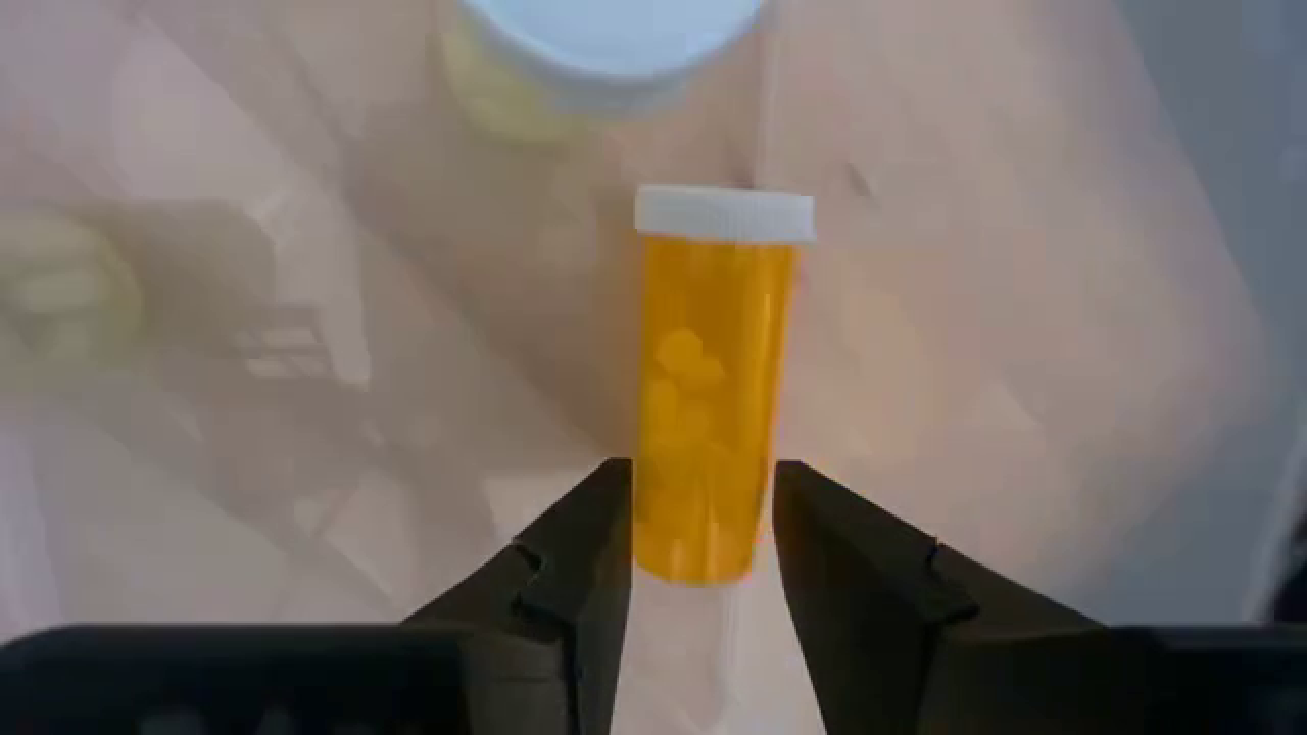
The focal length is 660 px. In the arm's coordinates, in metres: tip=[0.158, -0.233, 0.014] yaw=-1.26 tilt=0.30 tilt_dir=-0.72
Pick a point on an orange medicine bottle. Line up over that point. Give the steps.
Orange medicine bottle: pixel (711, 399)
Spot straight below the gripper: (712, 482)
Offset right in the picture ≈ -0.004 m
Offset up in the picture ≈ 0.017 m
Picture right, in the arm's axes = (cos(yaw), sin(yaw)) = (cos(-1.26), sin(-1.26)) = (0.306, -0.952)
Picture up, in the arm's axes = (-sin(yaw), cos(yaw)) = (0.952, 0.306)
Move = offset right × picture right + offset up × picture up = -0.004 × (0.306, -0.952) + 0.017 × (0.952, 0.306) = (0.015, 0.009) m
Target = tip + move = (0.158, -0.233) + (0.015, 0.009) = (0.173, -0.224) m
Distance to move = √(0.015² + 0.009²) = 0.017 m
Lined up already (within 0.02 m)? 0.017 < 0.02, so yes
